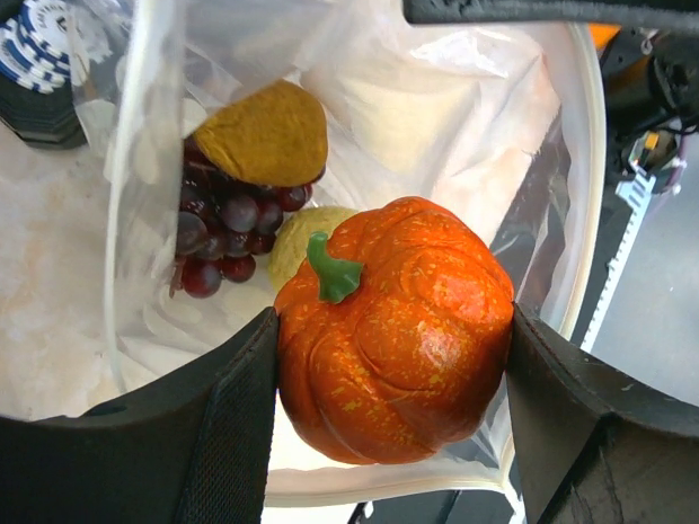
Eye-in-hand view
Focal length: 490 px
From the tips of the fingers, how far is it to the orange pumpkin at [395, 301] in cm?
approximately 3 cm
